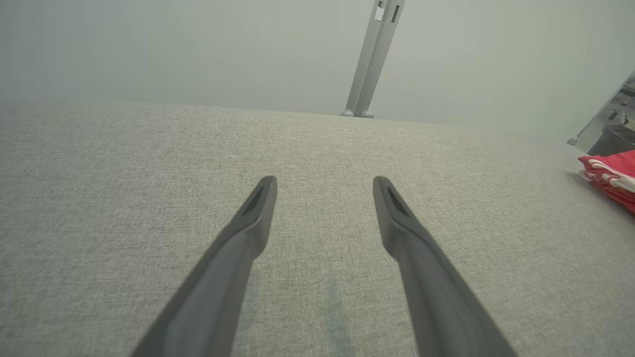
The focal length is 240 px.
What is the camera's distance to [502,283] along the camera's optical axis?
166mm

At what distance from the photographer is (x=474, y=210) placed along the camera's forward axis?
21.9 cm

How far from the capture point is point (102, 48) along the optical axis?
460mm

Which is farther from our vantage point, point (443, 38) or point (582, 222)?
point (443, 38)

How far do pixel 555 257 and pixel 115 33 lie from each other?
734 mm

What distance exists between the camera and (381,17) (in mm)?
540

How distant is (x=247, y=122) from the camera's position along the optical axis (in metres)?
0.28

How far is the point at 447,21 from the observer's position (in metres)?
0.57

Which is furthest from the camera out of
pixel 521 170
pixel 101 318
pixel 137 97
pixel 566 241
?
pixel 137 97

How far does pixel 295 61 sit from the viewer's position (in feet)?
1.83

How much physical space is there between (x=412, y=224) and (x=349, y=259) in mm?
91

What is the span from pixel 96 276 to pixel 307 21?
0.55 meters

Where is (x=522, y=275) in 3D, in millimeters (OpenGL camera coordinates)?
(151, -78, -174)

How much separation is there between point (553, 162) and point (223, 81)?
641 mm

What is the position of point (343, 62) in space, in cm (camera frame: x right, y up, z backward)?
(5.9, 26.3, -58.4)

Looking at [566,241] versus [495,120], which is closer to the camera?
[566,241]

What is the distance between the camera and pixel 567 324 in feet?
0.50

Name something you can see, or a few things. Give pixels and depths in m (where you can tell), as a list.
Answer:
- metal post (374, 54): 0.591 m
- garment (609, 173)
